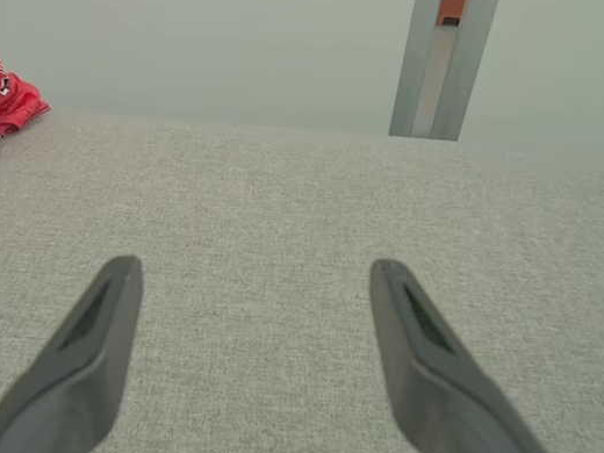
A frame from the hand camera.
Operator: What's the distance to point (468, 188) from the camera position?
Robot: Approximately 40.1 cm.
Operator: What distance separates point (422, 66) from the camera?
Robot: Approximately 76.8 cm.
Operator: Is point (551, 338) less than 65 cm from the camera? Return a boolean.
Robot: True
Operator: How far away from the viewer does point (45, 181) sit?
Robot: Approximately 35.1 cm.
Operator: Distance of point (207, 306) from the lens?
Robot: Approximately 26.6 cm.
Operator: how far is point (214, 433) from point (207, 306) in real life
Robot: Approximately 7.0 cm.
